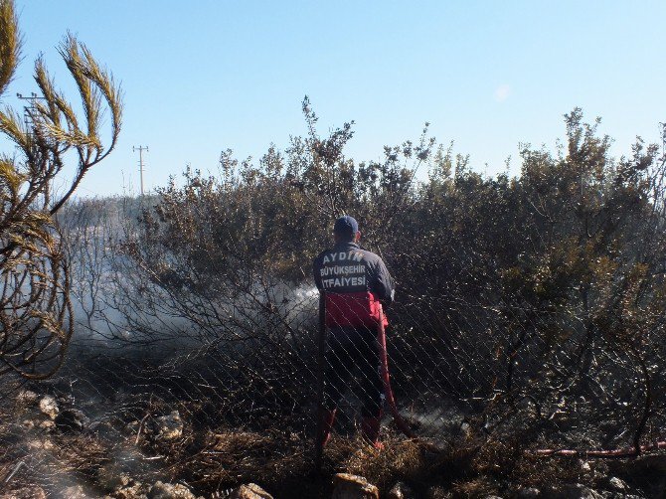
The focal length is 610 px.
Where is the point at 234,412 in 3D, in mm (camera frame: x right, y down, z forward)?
(-780, 1282, 4777)

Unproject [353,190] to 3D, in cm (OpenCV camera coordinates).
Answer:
(23, -66, 672)

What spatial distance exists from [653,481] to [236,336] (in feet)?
10.6

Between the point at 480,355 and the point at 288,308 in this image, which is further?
the point at 288,308

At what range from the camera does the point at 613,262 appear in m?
4.40

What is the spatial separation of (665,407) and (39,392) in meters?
5.14

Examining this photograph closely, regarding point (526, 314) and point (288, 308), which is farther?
point (288, 308)

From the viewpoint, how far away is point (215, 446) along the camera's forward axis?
4141mm

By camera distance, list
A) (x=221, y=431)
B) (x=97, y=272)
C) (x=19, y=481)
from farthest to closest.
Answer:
(x=97, y=272), (x=221, y=431), (x=19, y=481)

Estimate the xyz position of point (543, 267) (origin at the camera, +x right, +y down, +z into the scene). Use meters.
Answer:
(1.52, 0.13, 4.38)

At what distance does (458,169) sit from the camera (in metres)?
7.91

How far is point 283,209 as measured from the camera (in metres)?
7.13

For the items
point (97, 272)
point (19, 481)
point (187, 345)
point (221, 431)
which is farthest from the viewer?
point (97, 272)

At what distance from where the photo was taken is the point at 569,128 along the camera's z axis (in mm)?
6355

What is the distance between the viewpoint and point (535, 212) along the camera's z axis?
21.4ft

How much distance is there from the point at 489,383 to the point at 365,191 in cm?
313

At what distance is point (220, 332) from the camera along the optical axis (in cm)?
557

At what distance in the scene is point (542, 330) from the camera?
412 cm

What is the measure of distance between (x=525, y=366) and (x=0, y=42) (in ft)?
12.4

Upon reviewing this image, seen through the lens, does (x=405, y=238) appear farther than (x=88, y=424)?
Yes

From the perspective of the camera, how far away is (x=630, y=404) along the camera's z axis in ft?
13.3

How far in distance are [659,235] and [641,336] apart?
2.44 meters

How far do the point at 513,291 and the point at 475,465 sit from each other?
4.28 feet
